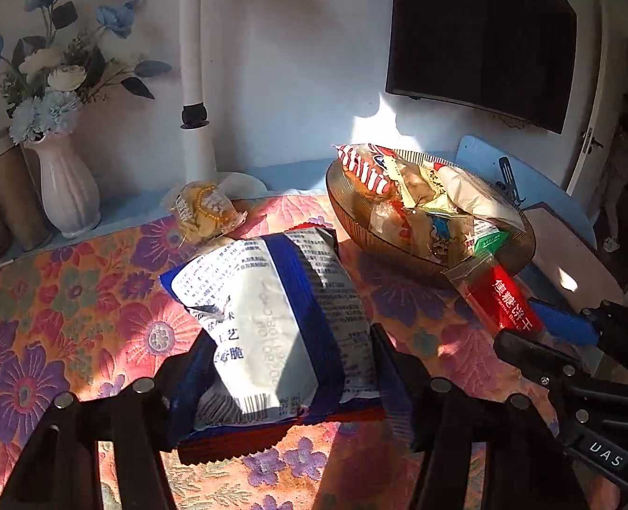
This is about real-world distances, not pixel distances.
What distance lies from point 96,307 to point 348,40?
56.5 centimetres

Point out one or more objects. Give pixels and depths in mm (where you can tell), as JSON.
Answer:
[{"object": "bowl", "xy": [339, 200]}, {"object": "lamp post", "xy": [198, 134], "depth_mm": 351}, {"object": "dark screen", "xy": [480, 30]}]

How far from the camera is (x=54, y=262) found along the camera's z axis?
0.271 m

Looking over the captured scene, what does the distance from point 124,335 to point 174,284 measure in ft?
0.574

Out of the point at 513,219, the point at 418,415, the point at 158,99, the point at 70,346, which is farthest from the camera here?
the point at 158,99

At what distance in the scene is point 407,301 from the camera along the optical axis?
0.943 ft

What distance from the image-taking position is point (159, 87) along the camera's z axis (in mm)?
343

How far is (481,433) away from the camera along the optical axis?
61 mm

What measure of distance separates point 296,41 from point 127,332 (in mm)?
486

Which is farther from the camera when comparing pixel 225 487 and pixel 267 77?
pixel 267 77

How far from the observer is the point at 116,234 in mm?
315

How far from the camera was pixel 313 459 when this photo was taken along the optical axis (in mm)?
167

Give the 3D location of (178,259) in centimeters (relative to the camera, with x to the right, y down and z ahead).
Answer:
(-15.3, 0.6, 30.3)

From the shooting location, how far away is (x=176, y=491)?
0.436ft

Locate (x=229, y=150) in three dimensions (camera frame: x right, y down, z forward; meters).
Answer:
(-0.147, -0.184, 0.473)

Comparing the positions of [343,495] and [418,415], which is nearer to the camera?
[418,415]

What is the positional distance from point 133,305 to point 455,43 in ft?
2.125

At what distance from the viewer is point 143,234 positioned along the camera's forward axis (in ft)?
1.050
